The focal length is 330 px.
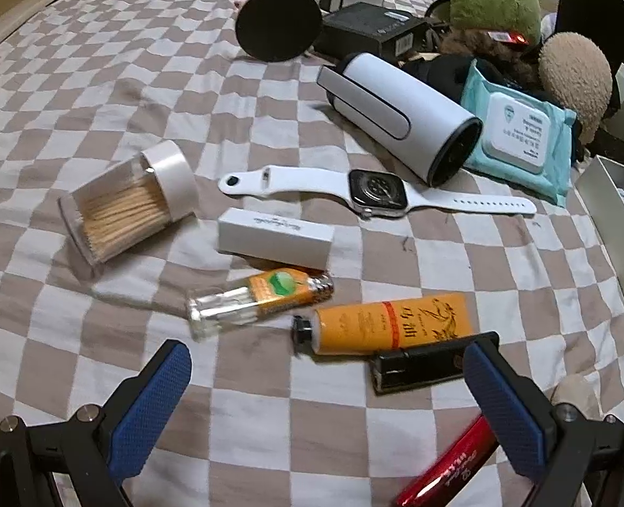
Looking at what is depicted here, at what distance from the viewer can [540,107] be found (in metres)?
0.236

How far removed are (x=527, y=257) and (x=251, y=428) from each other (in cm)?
22.9

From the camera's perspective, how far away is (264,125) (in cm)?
25.9

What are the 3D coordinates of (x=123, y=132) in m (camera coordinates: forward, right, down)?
(0.234, -0.162, -0.102)

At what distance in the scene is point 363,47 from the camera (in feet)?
0.989

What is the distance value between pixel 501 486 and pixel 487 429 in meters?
0.049

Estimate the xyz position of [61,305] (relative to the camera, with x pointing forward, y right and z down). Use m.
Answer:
(0.151, -0.148, 0.031)

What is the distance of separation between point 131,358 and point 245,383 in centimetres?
6.3

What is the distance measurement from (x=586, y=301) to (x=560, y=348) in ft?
0.210

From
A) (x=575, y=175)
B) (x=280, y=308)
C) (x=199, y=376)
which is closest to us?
(x=199, y=376)

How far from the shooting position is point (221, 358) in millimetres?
159

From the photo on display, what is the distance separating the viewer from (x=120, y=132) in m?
0.233

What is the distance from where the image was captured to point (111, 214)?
0.559 ft

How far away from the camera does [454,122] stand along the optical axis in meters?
0.200

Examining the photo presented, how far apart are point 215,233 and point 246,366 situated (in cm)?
8.4

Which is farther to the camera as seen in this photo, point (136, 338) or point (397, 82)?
point (397, 82)

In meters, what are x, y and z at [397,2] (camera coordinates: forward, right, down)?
(0.482, 0.159, -0.483)

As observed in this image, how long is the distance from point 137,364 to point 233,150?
0.547 ft

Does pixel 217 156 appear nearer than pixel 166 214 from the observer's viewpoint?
No

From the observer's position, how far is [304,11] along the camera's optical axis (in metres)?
0.283

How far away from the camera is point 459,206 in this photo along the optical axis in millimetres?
236

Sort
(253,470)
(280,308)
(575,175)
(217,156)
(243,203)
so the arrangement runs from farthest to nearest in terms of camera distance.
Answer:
(575,175), (217,156), (243,203), (280,308), (253,470)
